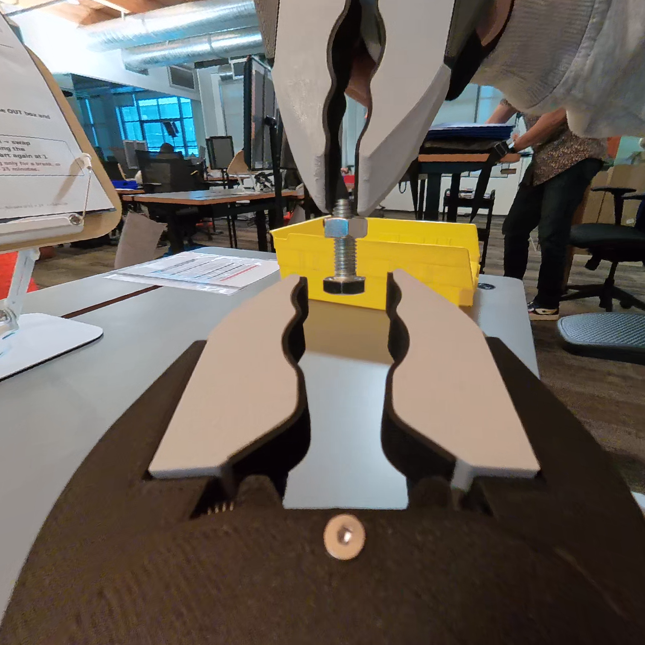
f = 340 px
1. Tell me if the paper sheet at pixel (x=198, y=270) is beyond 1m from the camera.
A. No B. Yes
A
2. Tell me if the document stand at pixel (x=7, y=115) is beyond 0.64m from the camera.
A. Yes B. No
B
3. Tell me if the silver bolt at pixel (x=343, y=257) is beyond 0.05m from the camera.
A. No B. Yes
B
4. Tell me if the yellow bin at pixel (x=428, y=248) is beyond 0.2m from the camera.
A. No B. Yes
B
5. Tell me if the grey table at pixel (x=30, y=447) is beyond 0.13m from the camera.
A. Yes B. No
A
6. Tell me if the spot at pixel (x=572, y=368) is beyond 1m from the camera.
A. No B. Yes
B
